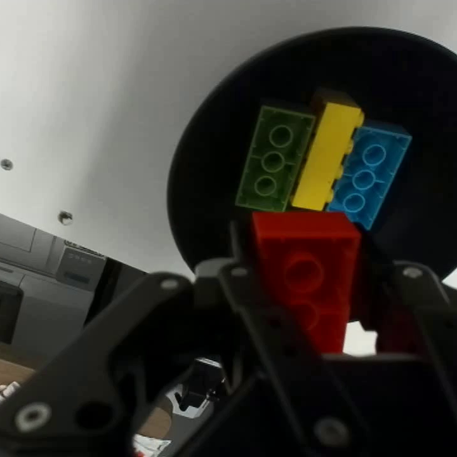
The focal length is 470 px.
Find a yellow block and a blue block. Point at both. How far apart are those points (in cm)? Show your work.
Yellow block: pixel (343, 116), depth ≈ 24.0 cm
Blue block: pixel (383, 138), depth ≈ 25.6 cm
Difference in the image plane ≈ 2.7 cm
Depth difference = 25.6 - 24.0 = 1.6 cm
Straight-line distance = sqrt(difference in the image plane^2 + depth difference^2) = sqrt(2.7^2 + 1.6^2) = 3.1 cm
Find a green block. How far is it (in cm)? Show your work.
Position in the image: (284, 129)
Edges: (248, 153), (300, 167)
Size in the image = sqrt((300 - 248)^2 + (167 - 153)^2) = 54 px
Real size ≈ 3.0 cm
Distance = focal length * real size / size in the image = 470 * 3.0 / 54 = 26.1 cm
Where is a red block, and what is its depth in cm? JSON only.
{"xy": [306, 240], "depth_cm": 14.4}
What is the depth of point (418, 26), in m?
0.26
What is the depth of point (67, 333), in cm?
109.3
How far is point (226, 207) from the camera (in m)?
0.30
